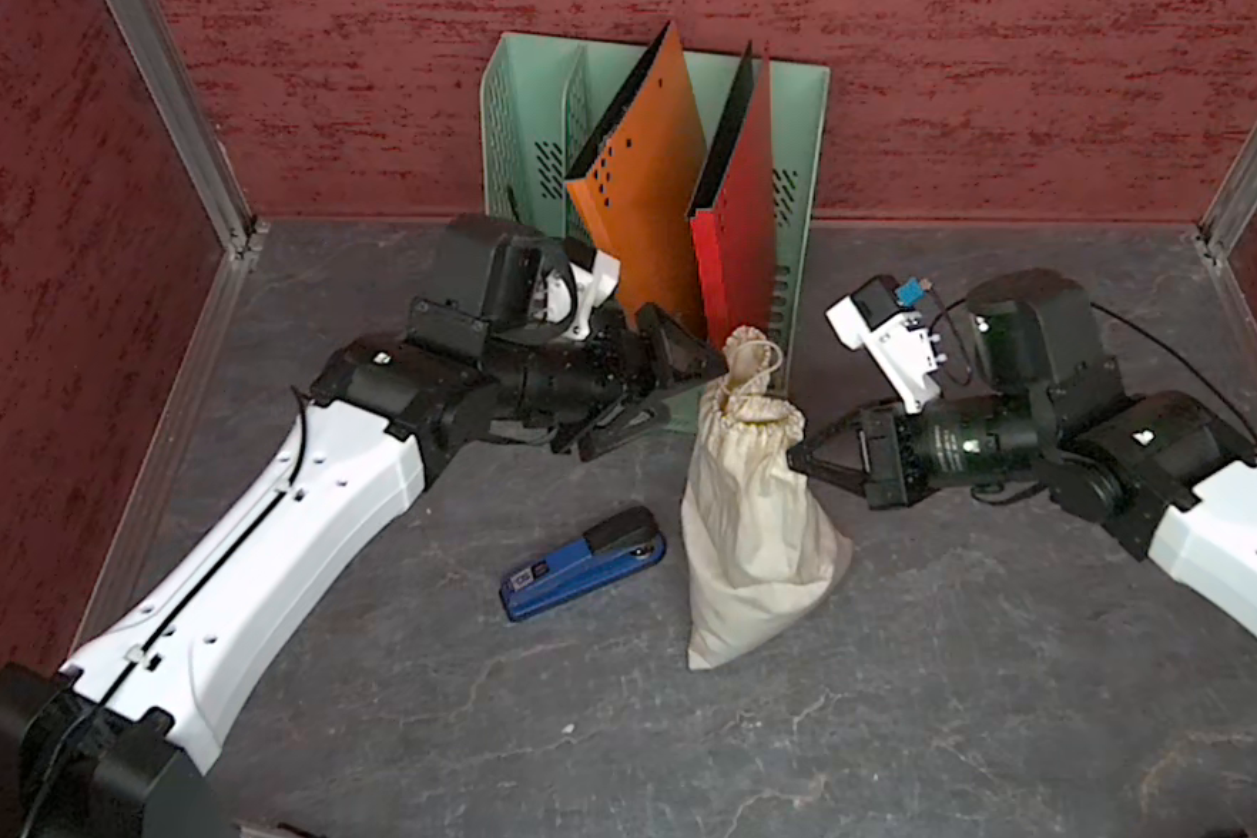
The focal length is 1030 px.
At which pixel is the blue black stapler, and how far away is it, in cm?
(627, 542), 94.0 cm
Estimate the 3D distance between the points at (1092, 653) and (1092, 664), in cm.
1.0
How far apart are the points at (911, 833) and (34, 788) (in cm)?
62.6
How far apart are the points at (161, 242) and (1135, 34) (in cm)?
105.2
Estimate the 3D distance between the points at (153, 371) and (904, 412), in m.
0.827
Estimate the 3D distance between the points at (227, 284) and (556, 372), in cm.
74.6
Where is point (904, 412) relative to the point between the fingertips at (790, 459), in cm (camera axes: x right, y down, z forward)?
6.5, -4.0, -7.3
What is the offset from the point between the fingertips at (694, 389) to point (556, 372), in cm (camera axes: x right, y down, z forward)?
-9.0, -1.8, -9.9
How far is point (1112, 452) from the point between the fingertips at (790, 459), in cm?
24.3
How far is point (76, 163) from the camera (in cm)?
95.5
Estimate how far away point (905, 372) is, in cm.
67.4
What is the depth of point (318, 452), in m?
0.520
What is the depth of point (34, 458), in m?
0.892
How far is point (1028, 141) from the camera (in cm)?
117.8
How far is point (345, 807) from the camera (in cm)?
82.4
